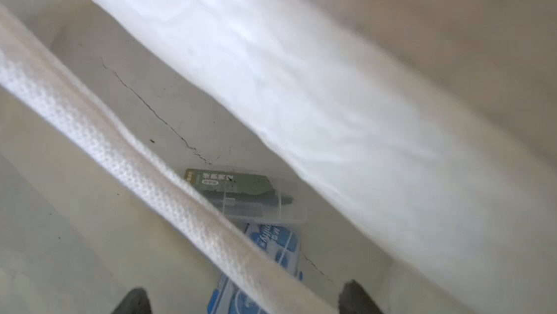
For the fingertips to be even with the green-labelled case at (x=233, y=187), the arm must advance 6.1 in.
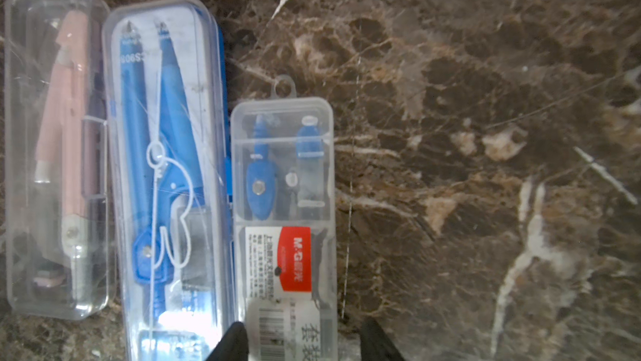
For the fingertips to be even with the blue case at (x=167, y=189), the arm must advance 1.2 in.
